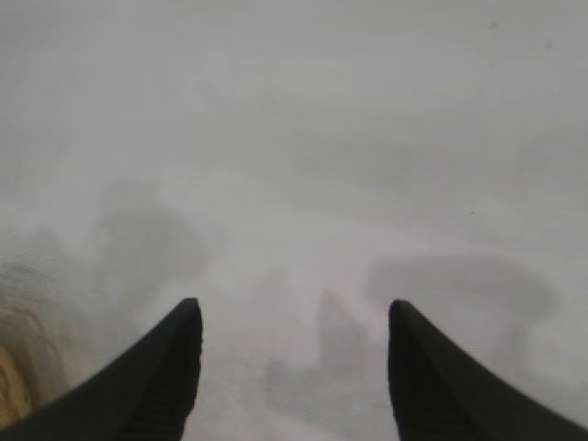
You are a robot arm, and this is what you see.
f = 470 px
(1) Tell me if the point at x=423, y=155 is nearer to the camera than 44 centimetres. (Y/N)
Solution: Y.
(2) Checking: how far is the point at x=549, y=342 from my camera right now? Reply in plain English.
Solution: Somewhere near 22 centimetres.
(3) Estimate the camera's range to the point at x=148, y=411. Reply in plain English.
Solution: Depth: 8 centimetres.
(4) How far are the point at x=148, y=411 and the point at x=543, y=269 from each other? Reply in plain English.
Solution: I'd say 21 centimetres.
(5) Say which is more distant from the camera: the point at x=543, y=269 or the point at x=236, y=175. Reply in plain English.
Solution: Looks like the point at x=236, y=175.
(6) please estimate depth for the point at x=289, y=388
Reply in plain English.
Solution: Close to 25 centimetres.
